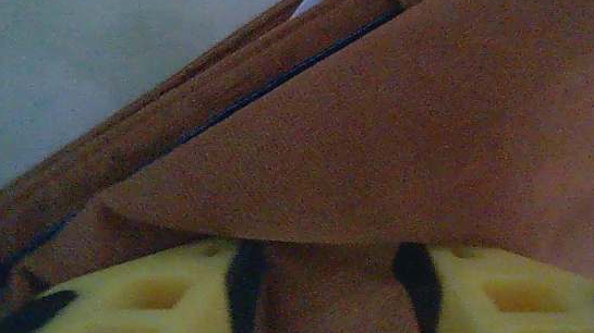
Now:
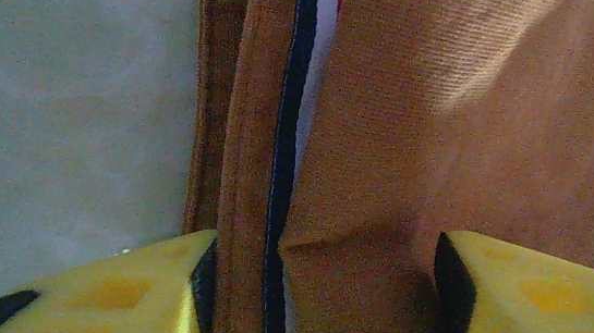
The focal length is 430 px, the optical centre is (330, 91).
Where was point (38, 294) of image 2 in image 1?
on the gripper
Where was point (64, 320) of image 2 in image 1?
on the gripper
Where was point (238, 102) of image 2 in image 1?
moved
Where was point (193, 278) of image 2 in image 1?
on the gripper
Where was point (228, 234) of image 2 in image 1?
on the gripper
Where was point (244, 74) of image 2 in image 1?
moved
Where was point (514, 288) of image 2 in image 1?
on the gripper
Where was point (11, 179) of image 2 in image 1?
out of view
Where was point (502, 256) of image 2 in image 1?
on the gripper
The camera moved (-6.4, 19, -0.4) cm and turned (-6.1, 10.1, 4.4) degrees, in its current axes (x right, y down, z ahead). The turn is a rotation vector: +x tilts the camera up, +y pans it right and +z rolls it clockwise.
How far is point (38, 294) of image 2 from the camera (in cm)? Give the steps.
In image 1: it moves with the camera, so can't triangulate
Estimated depth ≈ 6.2 cm
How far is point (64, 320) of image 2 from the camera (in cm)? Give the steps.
In image 1: it moves with the camera, so can't triangulate
Estimated depth ≈ 5.8 cm
